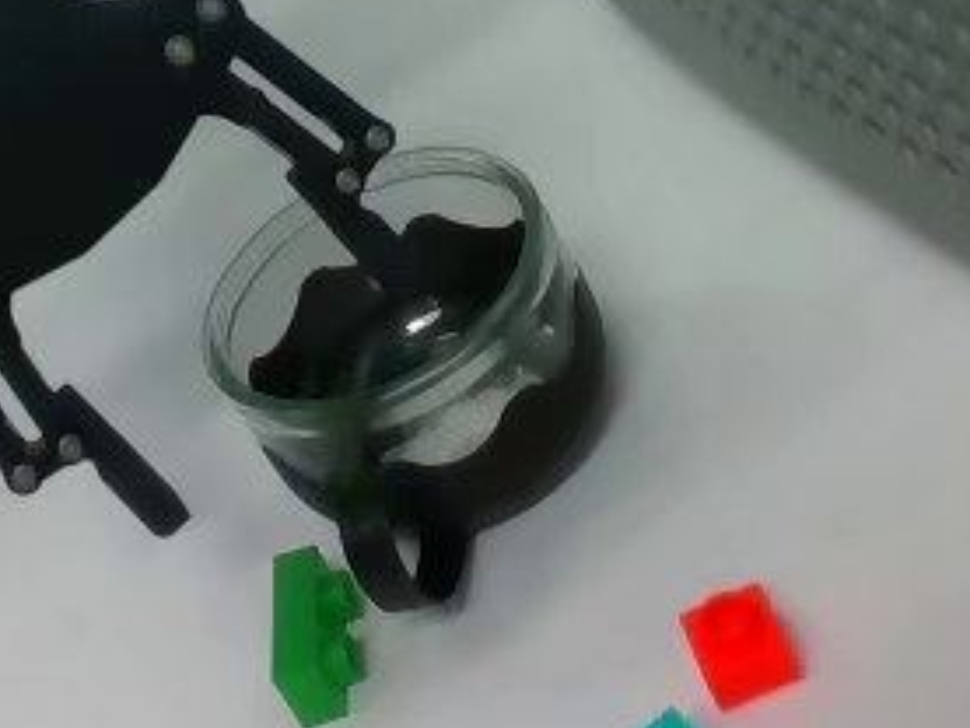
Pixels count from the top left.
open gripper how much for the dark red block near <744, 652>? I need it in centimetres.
approx. 1.6 cm
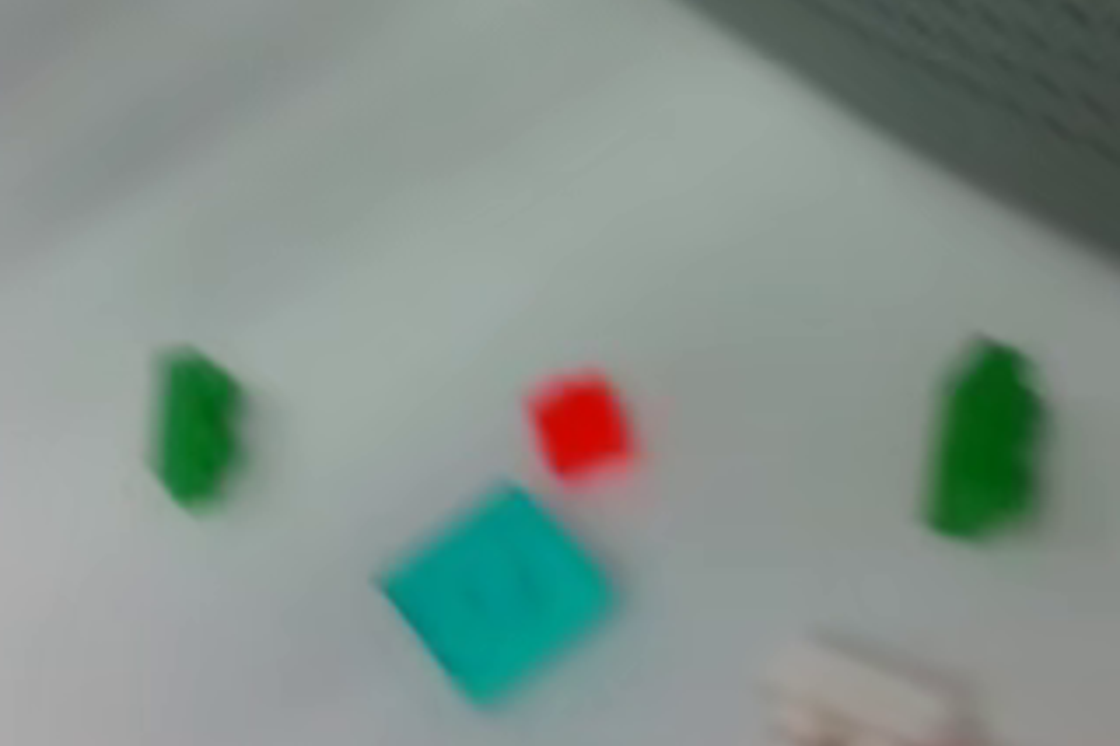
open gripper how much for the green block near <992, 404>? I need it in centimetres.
approx. 1.7 cm
